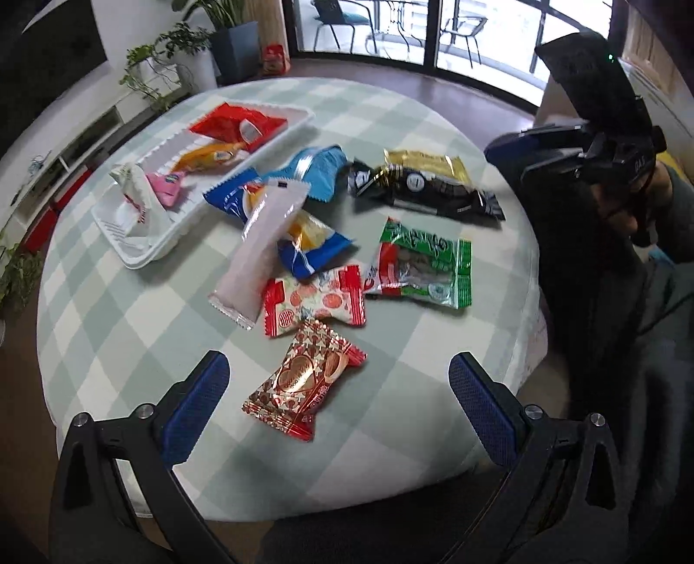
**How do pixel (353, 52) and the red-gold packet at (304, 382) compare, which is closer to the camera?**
the red-gold packet at (304, 382)

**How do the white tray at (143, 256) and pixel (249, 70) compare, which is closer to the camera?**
the white tray at (143, 256)

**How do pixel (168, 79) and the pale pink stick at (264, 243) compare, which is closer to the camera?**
the pale pink stick at (264, 243)

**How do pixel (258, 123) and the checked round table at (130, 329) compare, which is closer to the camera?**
the checked round table at (130, 329)

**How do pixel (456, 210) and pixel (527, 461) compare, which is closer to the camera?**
pixel (527, 461)

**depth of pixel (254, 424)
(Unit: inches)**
6.3 inches

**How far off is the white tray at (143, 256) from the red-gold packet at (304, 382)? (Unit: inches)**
7.0 inches

